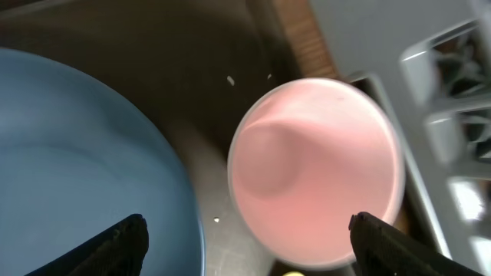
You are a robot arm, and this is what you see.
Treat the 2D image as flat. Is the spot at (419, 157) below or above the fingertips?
above
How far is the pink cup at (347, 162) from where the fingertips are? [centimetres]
approx. 6.3 centimetres
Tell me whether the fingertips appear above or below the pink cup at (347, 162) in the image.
below
